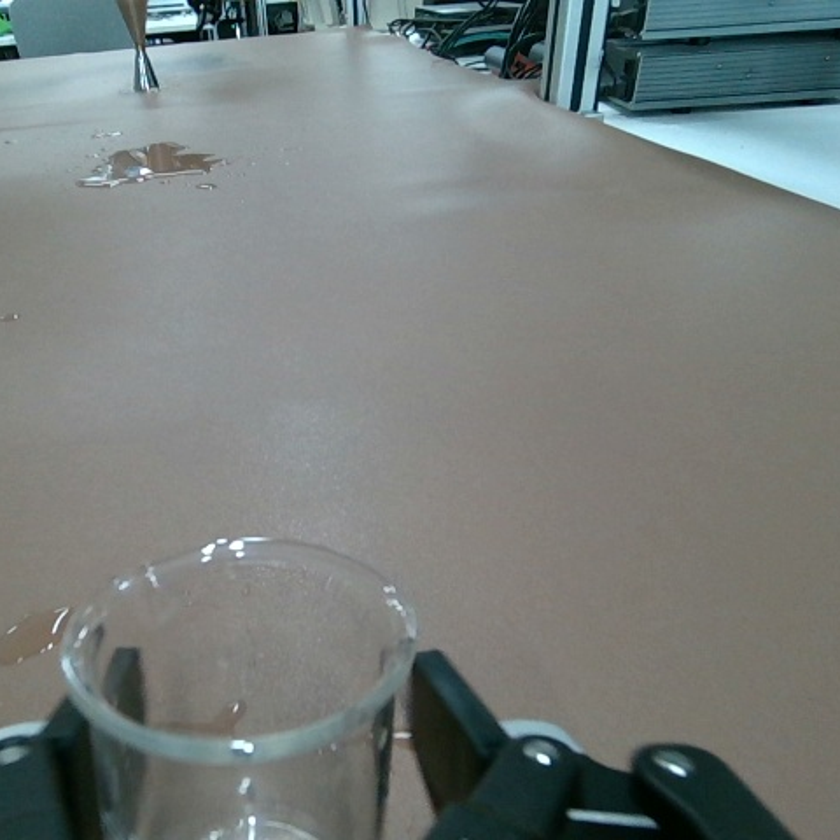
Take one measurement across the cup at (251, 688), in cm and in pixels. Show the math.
Actual size: about 6.7 cm
Opposite edges: (67, 688), (403, 688)
Size in pixels = 403 - 67 = 336 px
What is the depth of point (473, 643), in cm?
16.8
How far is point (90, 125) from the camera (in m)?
0.785
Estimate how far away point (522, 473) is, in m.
0.221
